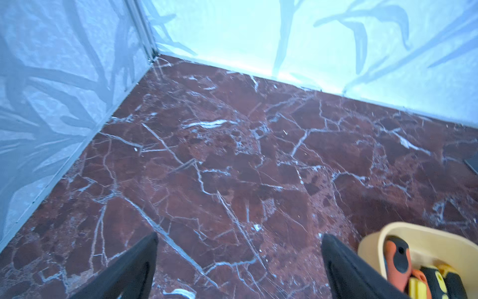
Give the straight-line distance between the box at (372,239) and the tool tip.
About 261 mm
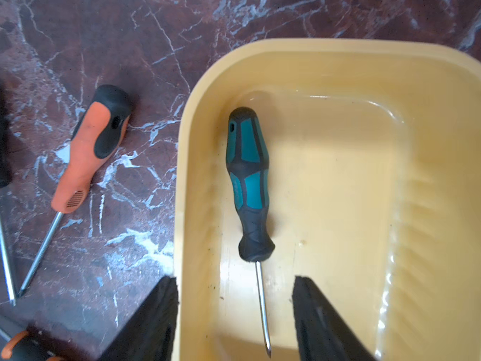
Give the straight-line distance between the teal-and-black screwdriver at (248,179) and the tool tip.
About 69 mm
